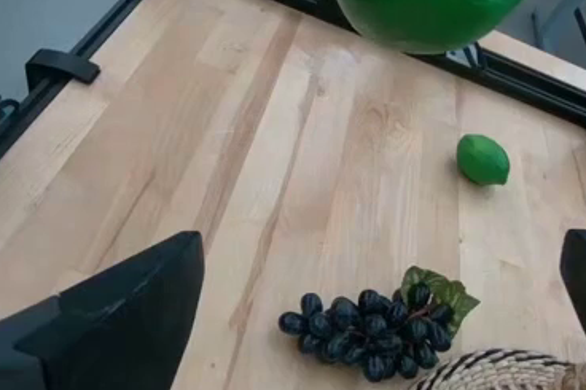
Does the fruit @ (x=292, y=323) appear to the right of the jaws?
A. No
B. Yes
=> A
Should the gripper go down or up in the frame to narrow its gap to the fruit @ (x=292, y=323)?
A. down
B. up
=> A
